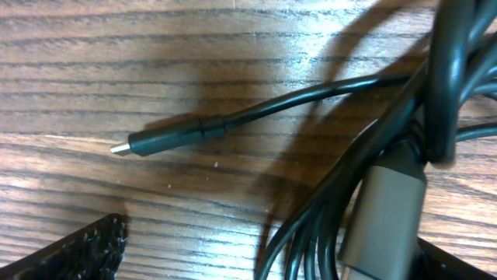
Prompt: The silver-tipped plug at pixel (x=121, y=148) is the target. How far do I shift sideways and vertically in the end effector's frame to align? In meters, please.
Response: 0.046m to the left, 0.029m up

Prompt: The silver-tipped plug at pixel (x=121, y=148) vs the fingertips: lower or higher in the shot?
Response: higher

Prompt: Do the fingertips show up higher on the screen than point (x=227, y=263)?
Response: yes

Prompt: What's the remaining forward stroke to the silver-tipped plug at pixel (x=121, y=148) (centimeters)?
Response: 1.0cm

